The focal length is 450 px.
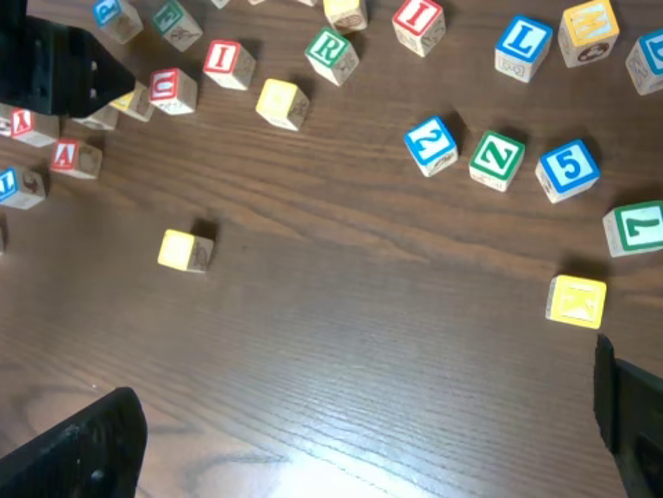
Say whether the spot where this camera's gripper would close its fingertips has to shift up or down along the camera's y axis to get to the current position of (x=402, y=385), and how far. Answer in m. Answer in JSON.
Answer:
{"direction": "down", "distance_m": 0.070}

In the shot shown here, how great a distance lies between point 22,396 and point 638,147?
59.6cm

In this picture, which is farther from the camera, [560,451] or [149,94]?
[149,94]

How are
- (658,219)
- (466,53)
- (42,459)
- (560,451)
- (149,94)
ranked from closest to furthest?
(42,459) < (658,219) < (560,451) < (466,53) < (149,94)

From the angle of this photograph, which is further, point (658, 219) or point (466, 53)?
point (466, 53)

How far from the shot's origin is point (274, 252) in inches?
15.49

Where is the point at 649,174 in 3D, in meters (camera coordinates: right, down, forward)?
(0.227, -0.053, 0.305)

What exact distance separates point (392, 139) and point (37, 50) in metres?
0.268

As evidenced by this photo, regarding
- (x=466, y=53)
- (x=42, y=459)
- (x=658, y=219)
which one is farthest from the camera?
(x=466, y=53)

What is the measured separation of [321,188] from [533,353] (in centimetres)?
21.2

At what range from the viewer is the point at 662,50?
285 mm

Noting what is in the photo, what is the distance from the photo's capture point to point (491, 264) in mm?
333

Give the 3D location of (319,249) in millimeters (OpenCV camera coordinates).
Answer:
(-9, 1, 380)

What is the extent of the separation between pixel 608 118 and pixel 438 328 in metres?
0.201

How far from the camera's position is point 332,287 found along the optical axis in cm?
37.2

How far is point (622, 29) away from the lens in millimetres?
323

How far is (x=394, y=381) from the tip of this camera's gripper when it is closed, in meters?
0.263

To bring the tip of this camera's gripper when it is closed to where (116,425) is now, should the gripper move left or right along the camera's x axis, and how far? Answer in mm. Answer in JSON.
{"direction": "left", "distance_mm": 46}

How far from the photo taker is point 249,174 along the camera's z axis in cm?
41.1

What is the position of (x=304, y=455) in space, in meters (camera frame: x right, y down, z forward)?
(-0.021, 0.166, 0.361)

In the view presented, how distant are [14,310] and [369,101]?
0.423 metres

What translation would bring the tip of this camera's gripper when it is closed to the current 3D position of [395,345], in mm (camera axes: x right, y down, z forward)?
(46, 41, 254)

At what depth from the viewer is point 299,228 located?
0.388 m

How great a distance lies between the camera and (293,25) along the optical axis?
0.416 m

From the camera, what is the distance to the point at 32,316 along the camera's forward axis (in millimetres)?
474

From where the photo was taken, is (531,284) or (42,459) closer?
(42,459)

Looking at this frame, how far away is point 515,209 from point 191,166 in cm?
29.5
